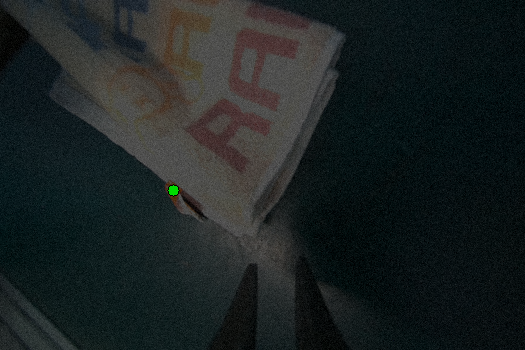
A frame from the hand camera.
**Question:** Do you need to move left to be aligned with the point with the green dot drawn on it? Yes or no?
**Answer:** Yes

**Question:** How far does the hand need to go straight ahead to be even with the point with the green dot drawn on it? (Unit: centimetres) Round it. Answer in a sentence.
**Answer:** The gripper's remaining advance to be level with the point with the green dot drawn on it is 5 cm.

